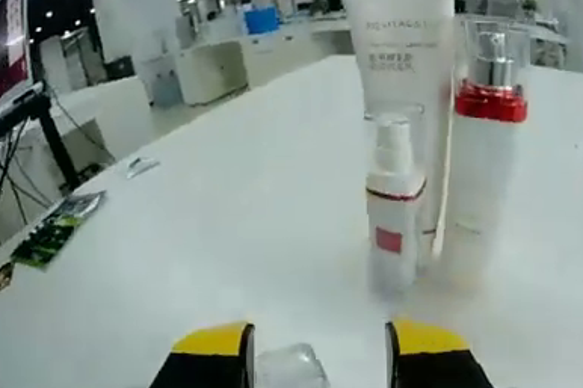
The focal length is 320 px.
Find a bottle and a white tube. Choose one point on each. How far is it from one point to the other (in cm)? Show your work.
Bottle: pixel (394, 181), depth: about 15.5 cm
White tube: pixel (401, 15), depth: about 14.1 cm
Offset across the image: about 8.3 cm
Depth offset = 15.5 - 14.1 = 1.4 cm
Total distance = sqrt(offset across the image^2 + depth offset^2) = sqrt(8.3^2 + 1.4^2) = 8.4 cm
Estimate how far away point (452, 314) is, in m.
0.176
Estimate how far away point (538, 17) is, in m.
3.375
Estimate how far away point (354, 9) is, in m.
0.148
